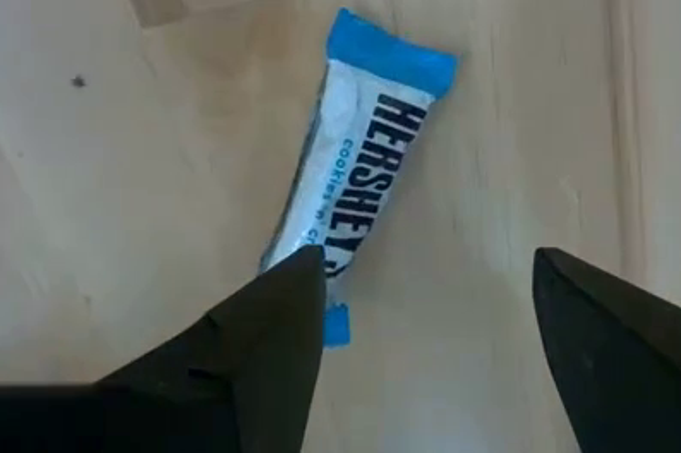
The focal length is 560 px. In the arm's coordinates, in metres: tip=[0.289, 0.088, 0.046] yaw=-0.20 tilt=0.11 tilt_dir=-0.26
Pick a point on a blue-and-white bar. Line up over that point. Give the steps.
Blue-and-white bar: pixel (354, 194)
Spot straight below the gripper: (396, 174)
Offset right in the image ≈ -0.013 m
Offset up in the image ≈ 0.003 m
Image right, in the arm's axes = (cos(yaw), sin(yaw)) = (cos(-0.20), sin(-0.20)) = (0.980, -0.199)
Image up, in the arm's axes = (-sin(yaw), cos(yaw)) = (0.199, 0.980)
Move = offset right × image right + offset up × image up = -0.013 × (0.980, -0.199) + 0.003 × (0.199, 0.980) = (-0.012, 0.006) m
New position = tip + move = (0.289, 0.088) + (-0.012, 0.006) = (0.277, 0.094) m
Distance to move = √((-0.012)² + 0.006²) = 0.013 m
Lined up to begin with (within 0.02 m)? 0.013 < 0.02, so yes
